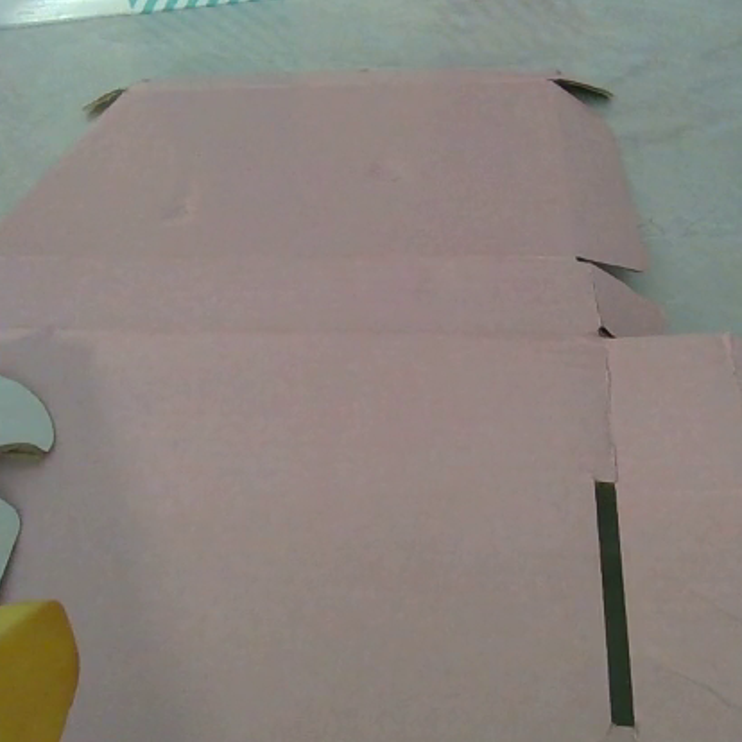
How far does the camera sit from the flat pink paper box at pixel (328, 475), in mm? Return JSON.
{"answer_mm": 166}
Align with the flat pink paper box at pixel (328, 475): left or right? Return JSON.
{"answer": "left"}
